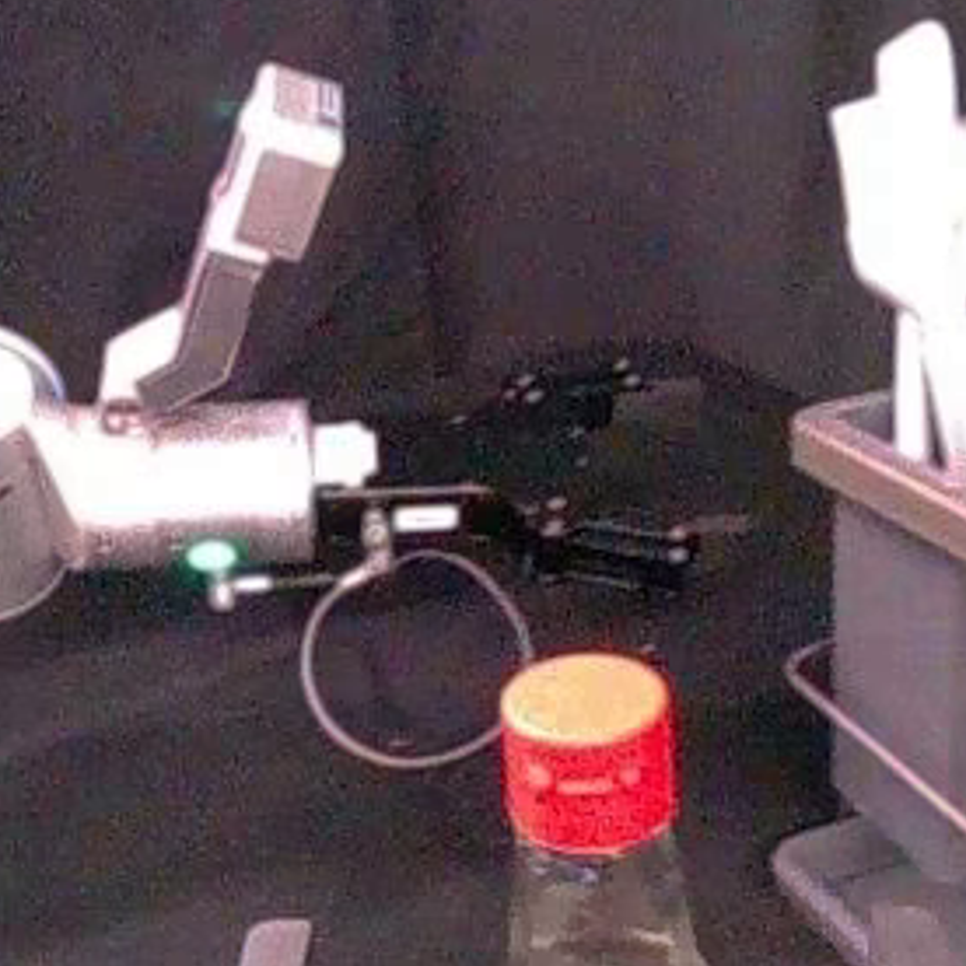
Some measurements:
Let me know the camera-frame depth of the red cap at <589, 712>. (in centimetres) about 23.4 centimetres
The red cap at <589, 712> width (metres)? about 0.028 metres
